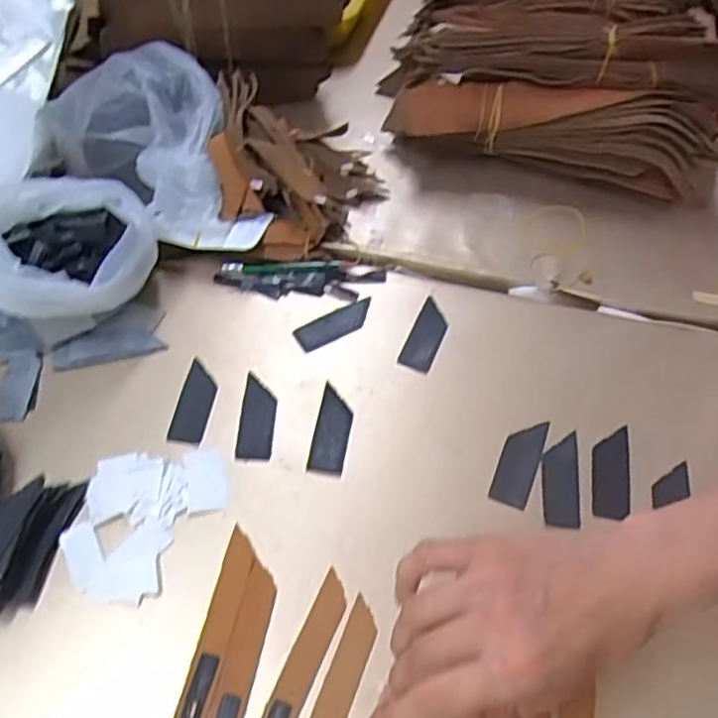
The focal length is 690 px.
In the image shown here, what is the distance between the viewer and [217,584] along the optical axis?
1.257 feet

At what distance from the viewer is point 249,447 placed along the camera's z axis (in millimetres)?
436

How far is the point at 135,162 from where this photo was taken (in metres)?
0.540

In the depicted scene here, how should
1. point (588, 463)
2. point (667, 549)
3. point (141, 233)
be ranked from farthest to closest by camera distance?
point (141, 233), point (588, 463), point (667, 549)

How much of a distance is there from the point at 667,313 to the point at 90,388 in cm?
41.0

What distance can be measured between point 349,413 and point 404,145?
0.284 meters

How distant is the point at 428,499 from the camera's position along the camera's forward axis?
0.409m

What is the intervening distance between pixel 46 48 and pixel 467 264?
1.239 ft

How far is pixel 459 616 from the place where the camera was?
1.018 ft

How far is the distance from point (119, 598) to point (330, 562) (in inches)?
4.59

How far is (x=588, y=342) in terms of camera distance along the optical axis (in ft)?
1.598

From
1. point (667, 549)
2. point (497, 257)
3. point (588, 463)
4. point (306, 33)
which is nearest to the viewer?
point (667, 549)

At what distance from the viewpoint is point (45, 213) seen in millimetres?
487

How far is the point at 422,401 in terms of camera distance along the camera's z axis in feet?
1.493

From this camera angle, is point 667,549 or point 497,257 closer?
point 667,549

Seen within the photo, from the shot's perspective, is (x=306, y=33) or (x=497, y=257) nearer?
(x=497, y=257)

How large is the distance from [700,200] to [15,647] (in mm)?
567

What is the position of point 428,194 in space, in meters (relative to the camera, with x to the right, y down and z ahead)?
(0.059, -0.138, 0.580)

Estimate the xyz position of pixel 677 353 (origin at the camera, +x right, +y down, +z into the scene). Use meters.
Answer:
(0.220, -0.004, 0.477)

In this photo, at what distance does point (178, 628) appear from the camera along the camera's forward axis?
368 millimetres

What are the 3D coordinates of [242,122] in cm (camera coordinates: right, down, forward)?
(-9.4, -19.1, 55.6)

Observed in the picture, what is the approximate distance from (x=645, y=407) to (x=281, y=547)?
9.79 inches

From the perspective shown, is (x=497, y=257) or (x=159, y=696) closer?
(x=159, y=696)
